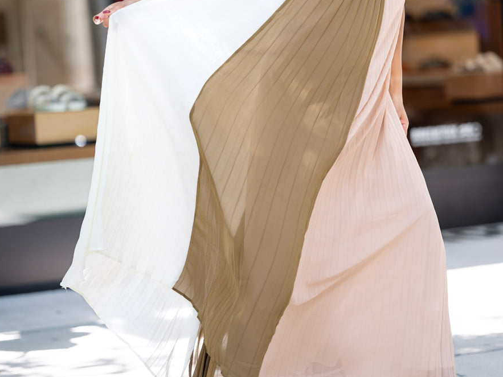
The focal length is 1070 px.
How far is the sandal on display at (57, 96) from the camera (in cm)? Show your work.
Edge pixels: (28, 101), (85, 98)
Actual size ~ 34.1 cm
Size in the image = sqrt((85 - 28)**2 + (101 - 98)**2) = 57 px
Depth = focal length * actual size / size in the image = 1070 * 34.1 / 57 = 640.1 cm
